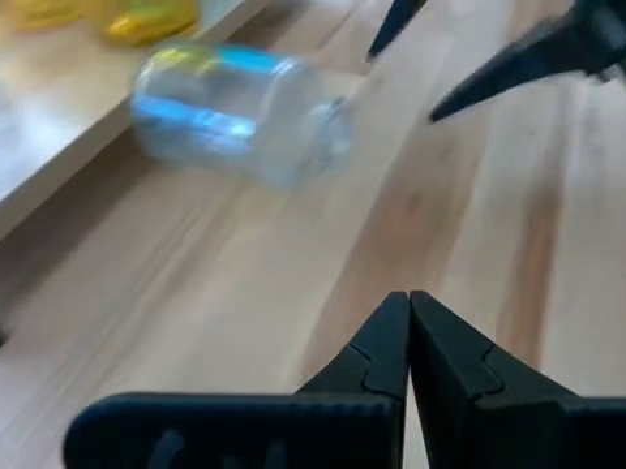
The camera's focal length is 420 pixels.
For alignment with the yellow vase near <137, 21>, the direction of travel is left.
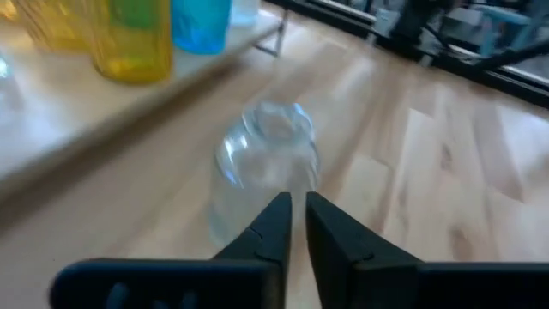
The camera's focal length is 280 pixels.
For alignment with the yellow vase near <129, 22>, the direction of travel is left.
